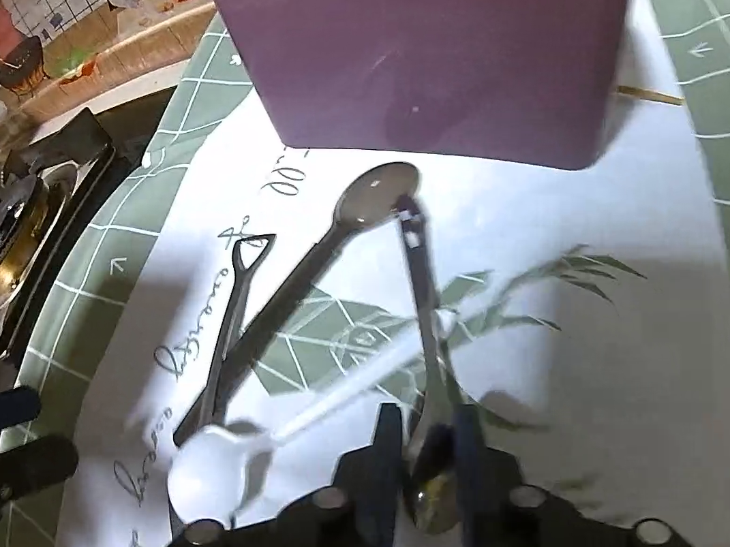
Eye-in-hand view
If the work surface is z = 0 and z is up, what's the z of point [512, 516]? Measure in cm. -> It's 5.2 centimeters up.
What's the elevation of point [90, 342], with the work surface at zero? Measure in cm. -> Its height is 0.0 centimeters.
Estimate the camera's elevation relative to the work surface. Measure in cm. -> The camera is at 14.0 centimeters.
